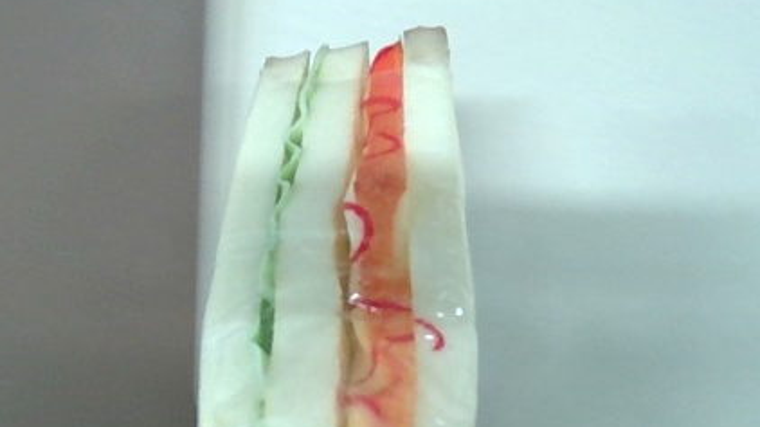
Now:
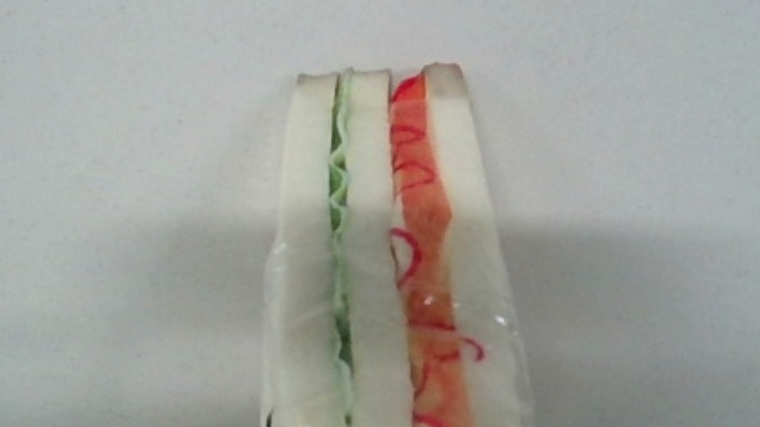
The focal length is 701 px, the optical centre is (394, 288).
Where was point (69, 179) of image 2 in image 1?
[483, 143]
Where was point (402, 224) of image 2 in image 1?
moved
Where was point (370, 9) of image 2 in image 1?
[719, 10]
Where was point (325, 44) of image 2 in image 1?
[681, 38]
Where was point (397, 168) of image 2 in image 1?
moved
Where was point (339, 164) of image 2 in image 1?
moved
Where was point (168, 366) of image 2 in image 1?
[536, 283]
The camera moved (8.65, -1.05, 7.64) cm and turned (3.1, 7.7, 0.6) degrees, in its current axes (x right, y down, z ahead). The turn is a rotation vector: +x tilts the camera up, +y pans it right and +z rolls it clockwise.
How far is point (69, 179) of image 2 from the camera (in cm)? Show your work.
Match in image 1: (483, 143)
Lens distortion: small
Corrected for the turn = (483, 143) rotated by (-3.1, -7.7, -0.6) degrees = (387, 183)
Parallax in x = 387 - 69 = 318 px
Pixels from centre = 387 - 394 = -7 px
Depth = (focal length · move right - pixels from centre · move ahead) / parallax = (701 · 8.65 - (-7) · 7.64) / 318 = (6063.65 - (-53.48)) / 318 = 6117.13 / 318 = 19.2 cm
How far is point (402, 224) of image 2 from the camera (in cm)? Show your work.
Match in image 1: it moved, so can't triangulate
Depth by eye ≈ 15.2 cm
